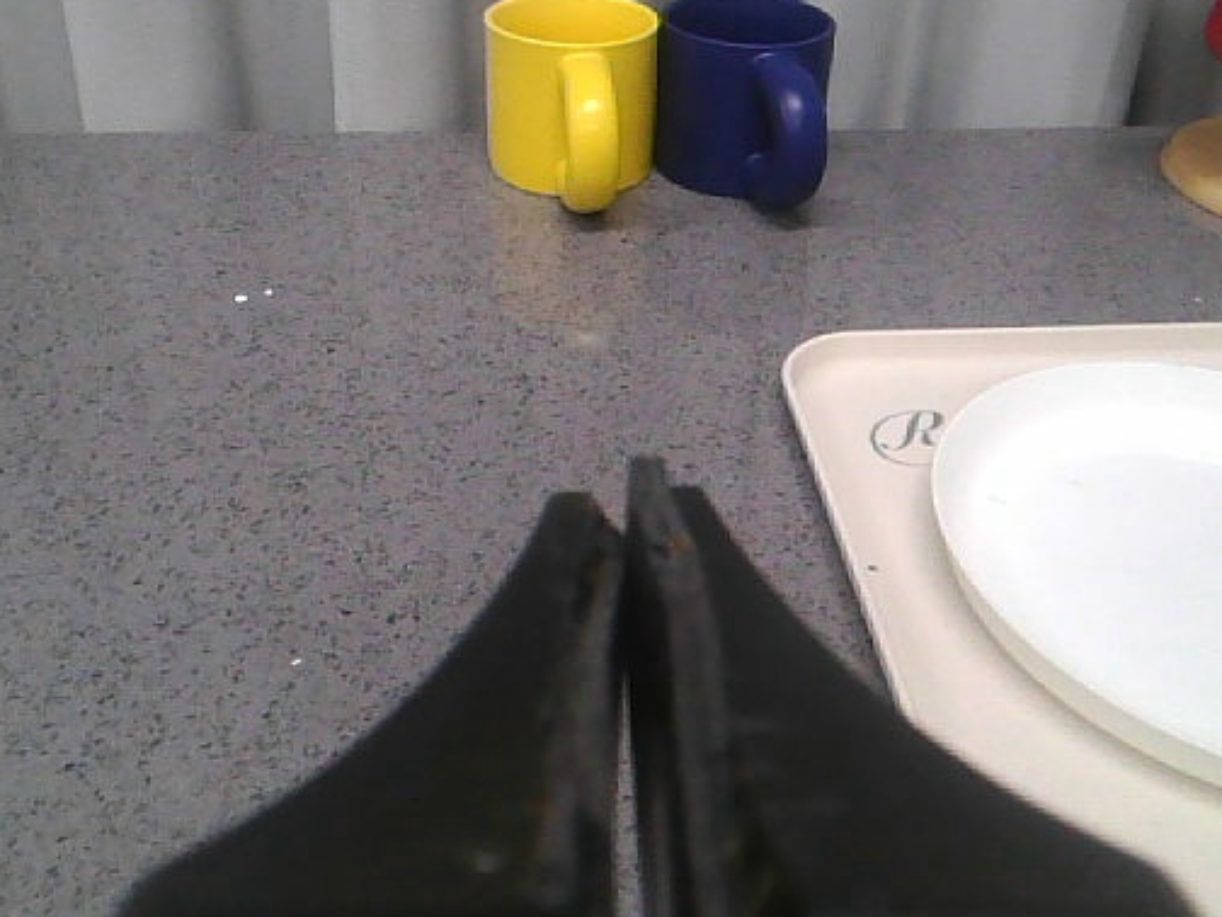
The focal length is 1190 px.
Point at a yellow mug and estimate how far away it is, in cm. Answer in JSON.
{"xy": [566, 54], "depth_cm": 55.9}
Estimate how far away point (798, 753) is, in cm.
7.1
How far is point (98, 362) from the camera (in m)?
0.462
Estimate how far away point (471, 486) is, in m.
0.402
